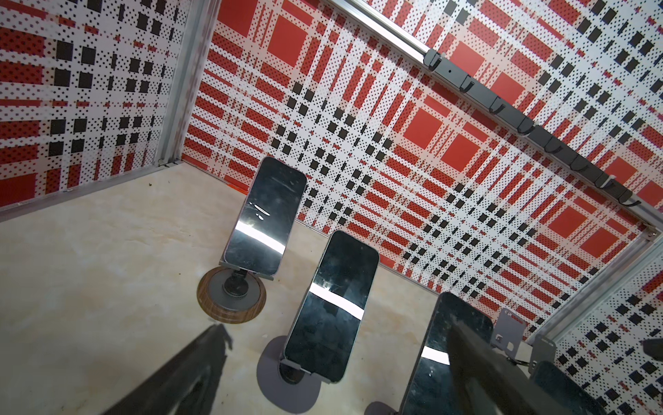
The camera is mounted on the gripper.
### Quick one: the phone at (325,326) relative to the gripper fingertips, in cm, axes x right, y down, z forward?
(-1.0, 7.5, 16.4)

